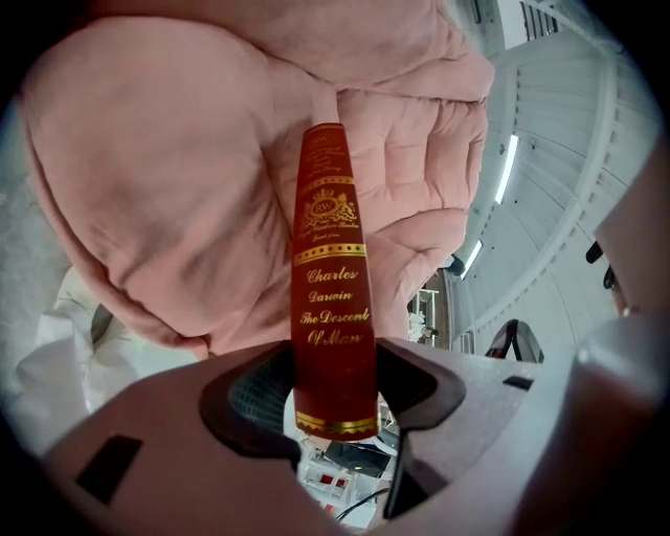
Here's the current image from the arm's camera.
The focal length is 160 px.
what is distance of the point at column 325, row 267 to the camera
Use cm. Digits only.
8.9

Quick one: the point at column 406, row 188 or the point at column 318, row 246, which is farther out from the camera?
point at column 406, row 188

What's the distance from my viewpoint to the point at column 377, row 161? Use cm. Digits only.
32.8

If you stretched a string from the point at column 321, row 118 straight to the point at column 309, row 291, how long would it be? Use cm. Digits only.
24.0

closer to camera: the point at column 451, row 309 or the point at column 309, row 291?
point at column 309, row 291

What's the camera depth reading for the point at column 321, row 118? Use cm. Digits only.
17.6

